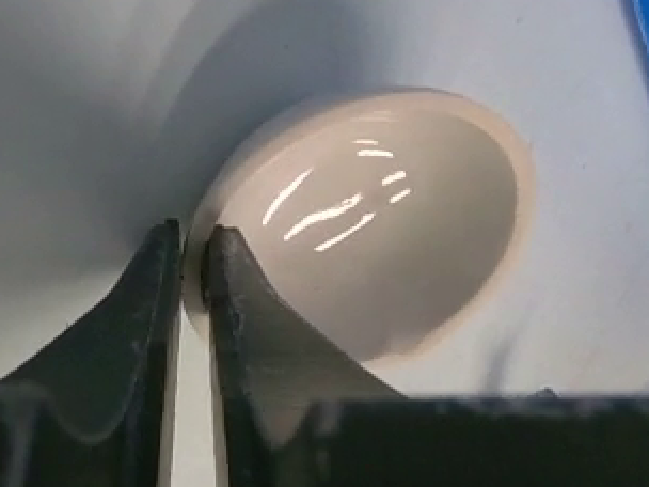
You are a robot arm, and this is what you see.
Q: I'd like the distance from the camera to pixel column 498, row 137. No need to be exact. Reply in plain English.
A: Pixel column 498, row 137 appears at a camera distance of 16 cm.
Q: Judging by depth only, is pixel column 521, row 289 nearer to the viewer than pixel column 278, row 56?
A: No.
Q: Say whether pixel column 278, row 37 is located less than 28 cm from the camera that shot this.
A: Yes.
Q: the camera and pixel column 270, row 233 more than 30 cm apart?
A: No.
